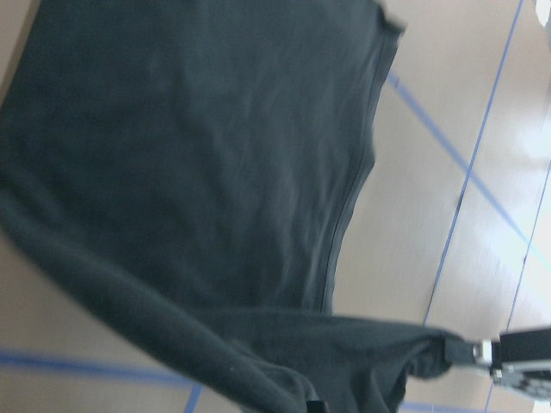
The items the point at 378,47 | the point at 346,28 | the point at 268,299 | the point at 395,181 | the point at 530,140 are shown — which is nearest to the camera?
the point at 268,299

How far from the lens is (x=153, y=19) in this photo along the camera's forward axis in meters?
0.307

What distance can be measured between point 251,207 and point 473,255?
0.549 meters

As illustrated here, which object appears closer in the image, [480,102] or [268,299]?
[268,299]

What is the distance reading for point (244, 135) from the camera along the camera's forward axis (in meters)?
0.369

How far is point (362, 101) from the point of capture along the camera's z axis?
473mm

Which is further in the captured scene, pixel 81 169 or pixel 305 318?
pixel 305 318

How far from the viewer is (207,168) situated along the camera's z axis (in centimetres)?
34.6

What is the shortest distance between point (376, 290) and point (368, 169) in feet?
0.563

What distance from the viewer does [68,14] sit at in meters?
0.271

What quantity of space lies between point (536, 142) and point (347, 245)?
673 mm

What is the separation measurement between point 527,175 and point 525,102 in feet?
0.538

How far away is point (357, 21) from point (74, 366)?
1.432ft

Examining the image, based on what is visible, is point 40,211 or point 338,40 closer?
point 40,211

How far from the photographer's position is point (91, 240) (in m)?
0.296

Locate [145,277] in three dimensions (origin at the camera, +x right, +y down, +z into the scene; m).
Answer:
(-0.106, 0.056, 0.324)

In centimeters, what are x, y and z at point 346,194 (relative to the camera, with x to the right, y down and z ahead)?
(8.4, -1.8, 47.6)

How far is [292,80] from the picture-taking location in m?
0.401

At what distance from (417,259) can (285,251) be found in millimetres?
288

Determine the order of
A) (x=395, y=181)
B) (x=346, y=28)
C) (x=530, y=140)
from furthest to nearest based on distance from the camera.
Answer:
(x=530, y=140) → (x=395, y=181) → (x=346, y=28)

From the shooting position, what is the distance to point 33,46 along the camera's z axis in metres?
0.261

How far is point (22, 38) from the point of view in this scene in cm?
25.9

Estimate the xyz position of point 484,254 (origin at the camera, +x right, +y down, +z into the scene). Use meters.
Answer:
(0.409, 0.089, 0.786)
